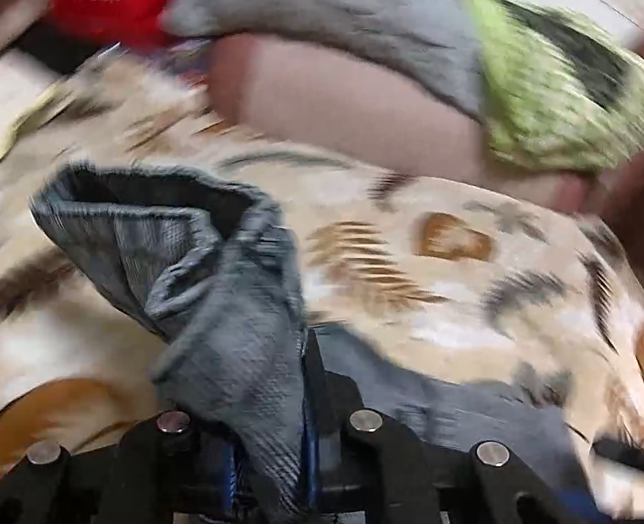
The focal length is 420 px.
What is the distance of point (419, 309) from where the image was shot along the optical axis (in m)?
0.424

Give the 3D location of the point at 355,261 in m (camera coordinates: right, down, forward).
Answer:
(0.037, 0.000, 0.457)

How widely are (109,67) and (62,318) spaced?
0.548 metres

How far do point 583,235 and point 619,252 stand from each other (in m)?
0.103

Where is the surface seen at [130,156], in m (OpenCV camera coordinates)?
(-0.246, -0.135, 0.488)

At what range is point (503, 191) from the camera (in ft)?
2.422

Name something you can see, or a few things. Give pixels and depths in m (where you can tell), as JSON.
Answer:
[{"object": "leaf-print bedspread", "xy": [401, 257], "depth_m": 0.488}, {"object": "bunched denim pants", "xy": [224, 312]}]

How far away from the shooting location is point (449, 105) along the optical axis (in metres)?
0.679

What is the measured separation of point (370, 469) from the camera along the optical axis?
0.071 metres

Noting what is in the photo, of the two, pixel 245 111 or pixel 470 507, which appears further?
pixel 245 111

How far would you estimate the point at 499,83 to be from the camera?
616 mm

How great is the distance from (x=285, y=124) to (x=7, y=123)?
450mm

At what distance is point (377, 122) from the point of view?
0.689 metres

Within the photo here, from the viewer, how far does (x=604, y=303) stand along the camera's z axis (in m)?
0.538

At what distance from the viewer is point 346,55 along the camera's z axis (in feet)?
2.171

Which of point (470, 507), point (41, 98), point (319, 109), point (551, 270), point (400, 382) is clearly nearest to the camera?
point (470, 507)

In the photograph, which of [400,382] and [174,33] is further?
[174,33]

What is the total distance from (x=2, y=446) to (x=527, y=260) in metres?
0.638
